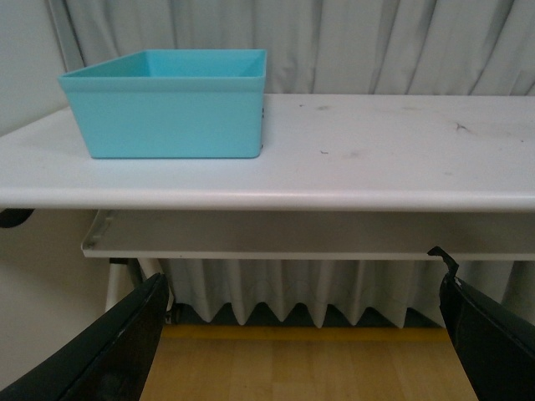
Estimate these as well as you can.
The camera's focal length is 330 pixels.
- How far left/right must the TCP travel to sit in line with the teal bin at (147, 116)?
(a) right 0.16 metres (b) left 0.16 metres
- b
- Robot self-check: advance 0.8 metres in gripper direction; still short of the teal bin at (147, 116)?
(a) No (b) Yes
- a
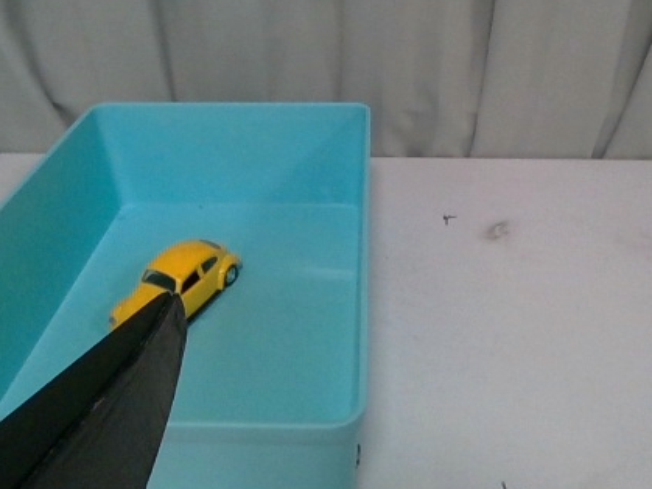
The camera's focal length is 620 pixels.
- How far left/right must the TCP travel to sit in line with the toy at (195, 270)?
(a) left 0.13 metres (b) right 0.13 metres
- a
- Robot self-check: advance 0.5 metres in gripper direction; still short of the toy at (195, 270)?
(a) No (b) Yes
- a
